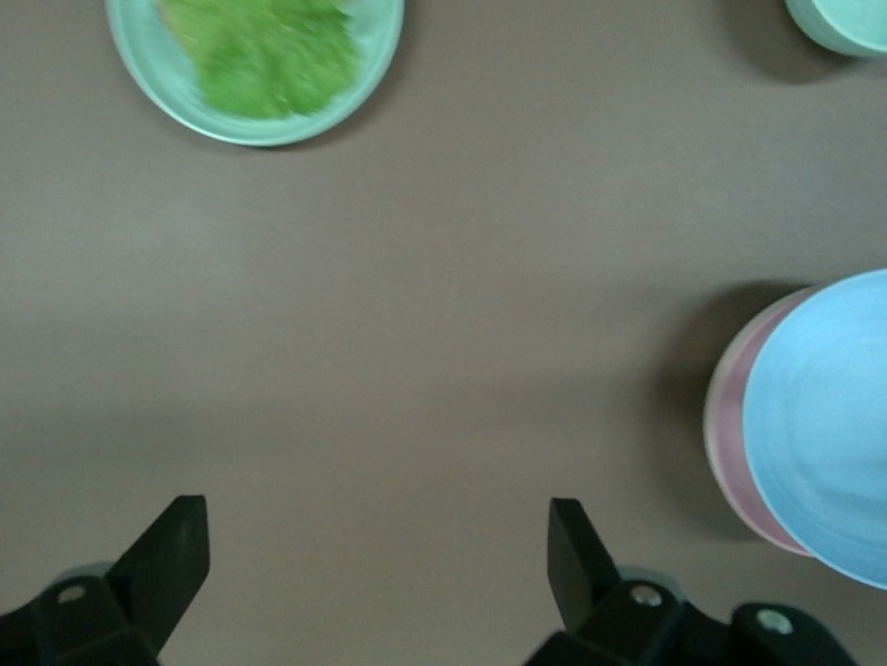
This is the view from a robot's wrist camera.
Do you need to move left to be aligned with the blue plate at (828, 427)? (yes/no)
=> no
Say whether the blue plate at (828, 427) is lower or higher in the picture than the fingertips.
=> higher
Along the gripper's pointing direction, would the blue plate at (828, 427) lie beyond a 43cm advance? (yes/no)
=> no
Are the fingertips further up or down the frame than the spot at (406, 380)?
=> down
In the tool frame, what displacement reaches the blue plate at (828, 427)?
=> right 31.3cm / down 4.3cm / forward 25.3cm
